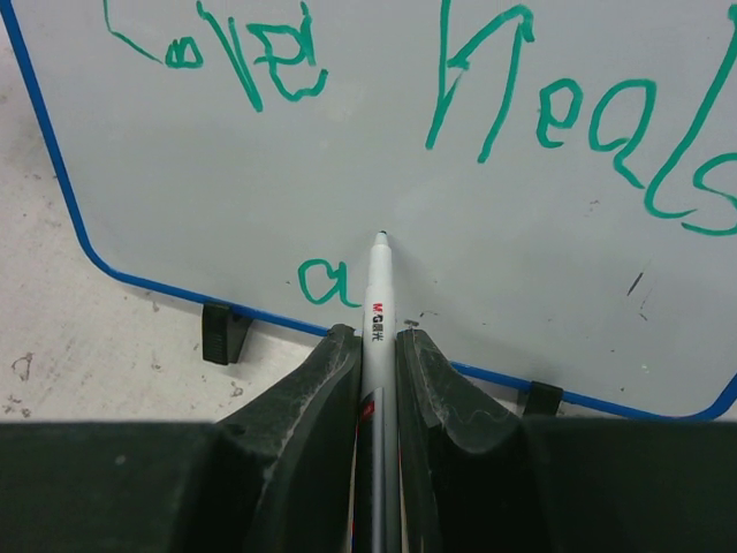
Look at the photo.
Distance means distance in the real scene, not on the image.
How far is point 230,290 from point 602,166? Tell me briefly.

The 3D distance between point 230,290 and point 602,166 comes to 16.8 centimetres.

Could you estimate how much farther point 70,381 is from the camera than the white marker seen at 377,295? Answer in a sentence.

Measured from the camera, point 70,381 sits behind the white marker seen at 377,295 by 10.7 centimetres.

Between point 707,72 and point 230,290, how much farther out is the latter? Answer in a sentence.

With point 707,72 set to zero depth, point 230,290 sits at 10.8 centimetres.

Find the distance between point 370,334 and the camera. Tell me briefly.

The photo places point 370,334 at a depth of 14.4 centimetres.

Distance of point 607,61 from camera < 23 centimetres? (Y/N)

Y

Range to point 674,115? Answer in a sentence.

The estimated depth of point 674,115 from the camera is 14.0 centimetres.

